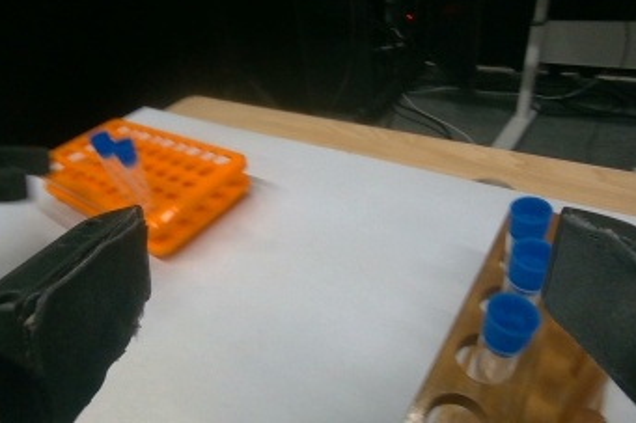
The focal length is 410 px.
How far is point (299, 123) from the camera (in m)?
0.59
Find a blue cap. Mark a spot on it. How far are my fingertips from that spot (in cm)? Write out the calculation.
Where the fingertips would meet: pixel (335, 229), depth ≈ 11.2 cm
Blue cap: pixel (511, 323), depth ≈ 13.3 cm
Ahead = object depth - fingertip depth = 13.3 - 11.2 = 2.1 cm
Right of the fingertips ≈ 6.0 cm
Down from the fingertips ≈ 3.3 cm
Total distance = √(ahead² + right² + down²) = √(2.1² + 6.0² + 3.3²) = 7.2 cm
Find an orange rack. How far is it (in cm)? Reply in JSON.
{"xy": [194, 176], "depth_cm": 38.5}
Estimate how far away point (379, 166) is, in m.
0.43
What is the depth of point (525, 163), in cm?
43.1
